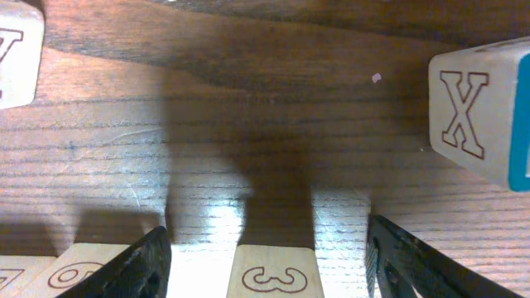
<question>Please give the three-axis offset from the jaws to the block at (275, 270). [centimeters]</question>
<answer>right by 0.5 cm, down by 0.2 cm and back by 0.8 cm</answer>
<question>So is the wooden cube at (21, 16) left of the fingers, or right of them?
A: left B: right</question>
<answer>A</answer>
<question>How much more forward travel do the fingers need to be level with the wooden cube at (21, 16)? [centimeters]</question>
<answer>0.8 cm</answer>
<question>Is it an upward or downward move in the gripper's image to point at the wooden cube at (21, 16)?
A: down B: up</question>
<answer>B</answer>
